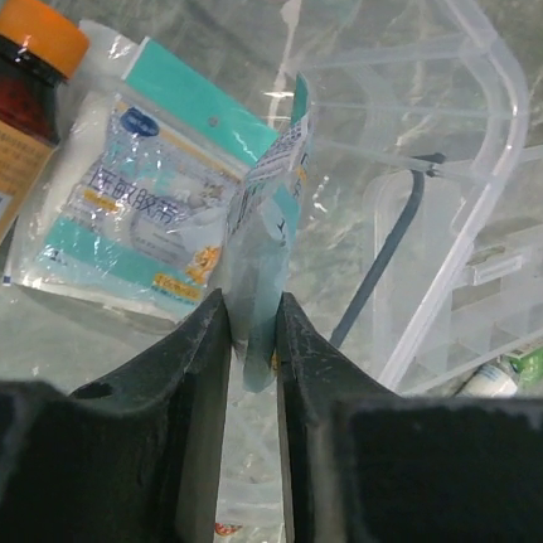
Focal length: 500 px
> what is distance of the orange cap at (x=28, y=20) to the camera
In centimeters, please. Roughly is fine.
16 centimeters.
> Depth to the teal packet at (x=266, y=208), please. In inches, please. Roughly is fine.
5 inches.
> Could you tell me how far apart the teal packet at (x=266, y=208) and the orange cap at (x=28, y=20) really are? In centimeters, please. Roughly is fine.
10 centimeters.
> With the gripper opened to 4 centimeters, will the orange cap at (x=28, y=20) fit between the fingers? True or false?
True.
